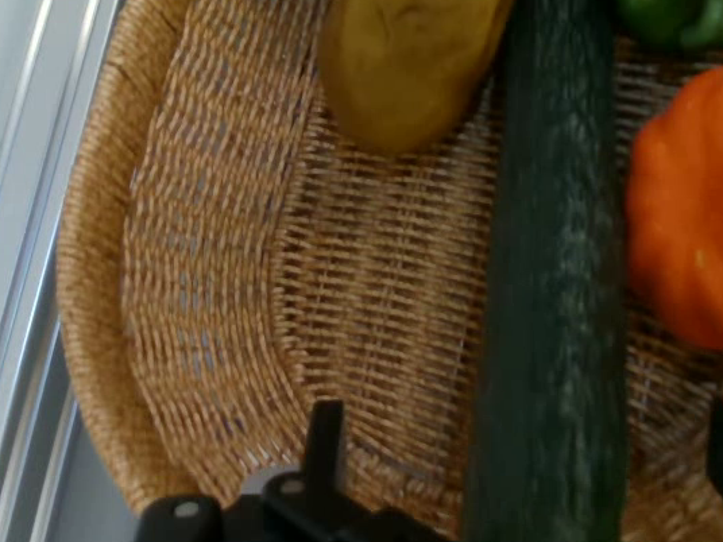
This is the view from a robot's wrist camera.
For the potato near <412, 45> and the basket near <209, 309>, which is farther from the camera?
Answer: the basket
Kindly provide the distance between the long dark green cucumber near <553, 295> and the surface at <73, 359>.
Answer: around 5.8 inches
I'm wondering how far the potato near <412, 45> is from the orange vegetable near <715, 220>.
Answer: around 4.3 inches
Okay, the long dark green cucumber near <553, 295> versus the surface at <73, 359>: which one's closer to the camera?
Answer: the long dark green cucumber near <553, 295>
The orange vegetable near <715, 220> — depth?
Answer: around 8.5 inches
